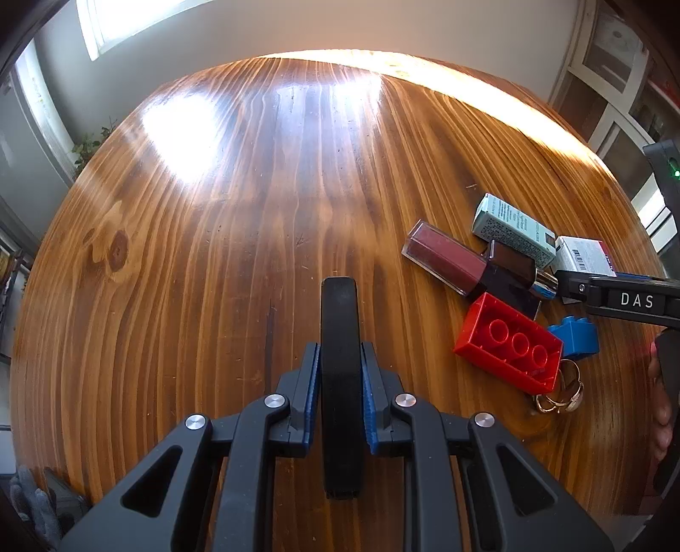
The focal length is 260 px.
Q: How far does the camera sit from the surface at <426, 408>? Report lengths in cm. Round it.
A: 7
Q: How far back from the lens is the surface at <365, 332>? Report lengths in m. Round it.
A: 0.13
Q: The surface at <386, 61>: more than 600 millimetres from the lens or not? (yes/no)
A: No
